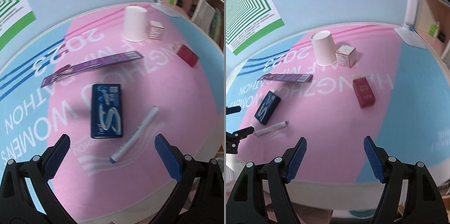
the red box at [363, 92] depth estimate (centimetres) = 20.0
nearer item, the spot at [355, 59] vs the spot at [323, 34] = spot at [323, 34]
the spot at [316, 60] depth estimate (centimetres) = 29.4
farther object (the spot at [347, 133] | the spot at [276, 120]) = spot at [276, 120]
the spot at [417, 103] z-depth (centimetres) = 20.0
